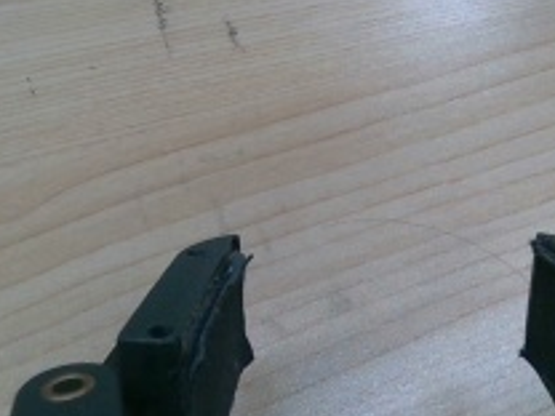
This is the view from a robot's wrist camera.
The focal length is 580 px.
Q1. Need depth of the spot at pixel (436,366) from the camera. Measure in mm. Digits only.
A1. 126

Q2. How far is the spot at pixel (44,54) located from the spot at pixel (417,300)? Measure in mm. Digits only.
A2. 139

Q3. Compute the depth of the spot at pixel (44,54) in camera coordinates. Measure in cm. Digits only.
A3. 19

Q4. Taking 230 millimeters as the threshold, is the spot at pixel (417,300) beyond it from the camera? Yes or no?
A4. No.

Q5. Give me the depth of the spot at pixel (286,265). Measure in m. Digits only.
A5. 0.14

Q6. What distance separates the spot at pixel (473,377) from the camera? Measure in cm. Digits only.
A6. 12

